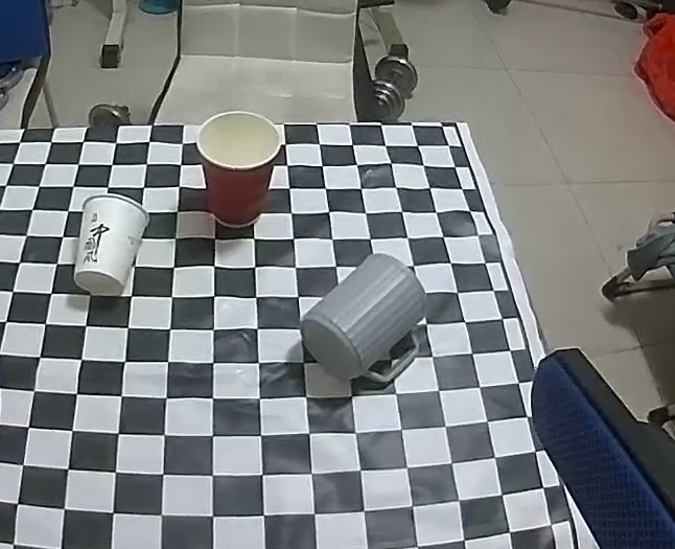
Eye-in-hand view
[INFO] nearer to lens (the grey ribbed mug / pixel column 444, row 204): the grey ribbed mug
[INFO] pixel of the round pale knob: not found
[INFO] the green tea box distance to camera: green tea box not found
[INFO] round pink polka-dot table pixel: not visible
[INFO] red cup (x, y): column 237, row 168
